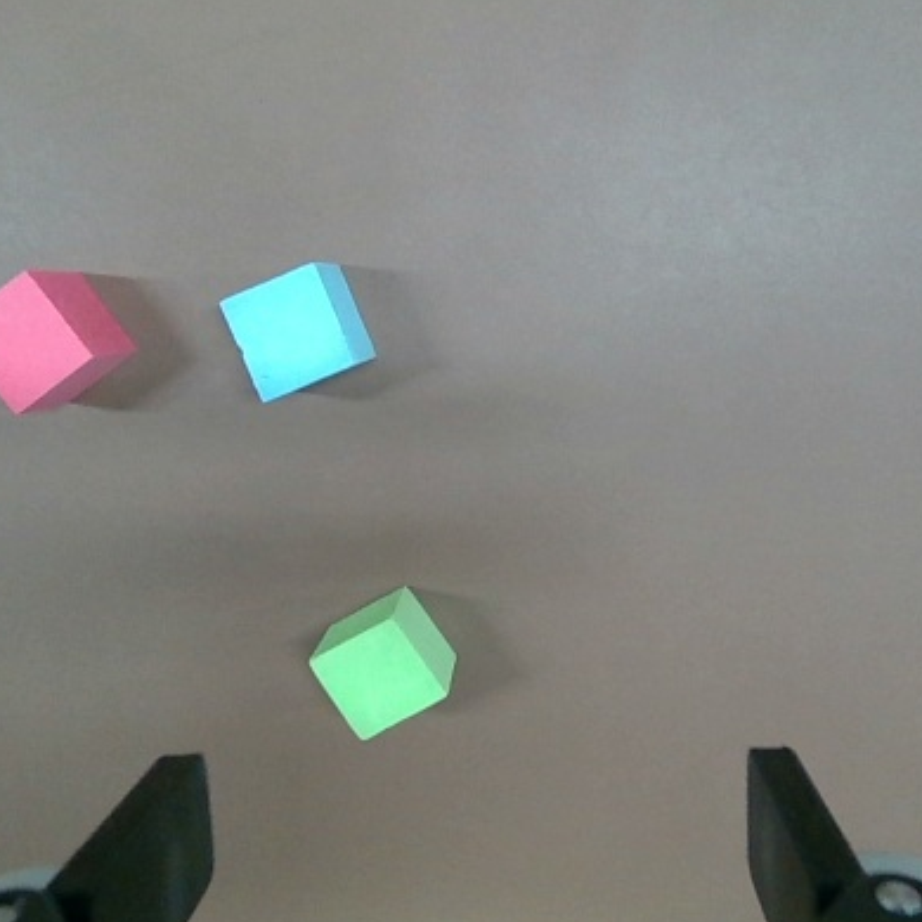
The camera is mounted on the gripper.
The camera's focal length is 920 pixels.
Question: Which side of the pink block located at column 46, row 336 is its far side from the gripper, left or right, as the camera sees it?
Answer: left

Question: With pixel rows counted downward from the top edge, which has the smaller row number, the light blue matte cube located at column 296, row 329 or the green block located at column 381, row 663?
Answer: the light blue matte cube

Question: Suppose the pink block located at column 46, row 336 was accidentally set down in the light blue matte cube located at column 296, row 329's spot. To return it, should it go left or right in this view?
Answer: left

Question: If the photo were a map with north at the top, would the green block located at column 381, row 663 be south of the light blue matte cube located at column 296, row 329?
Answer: yes

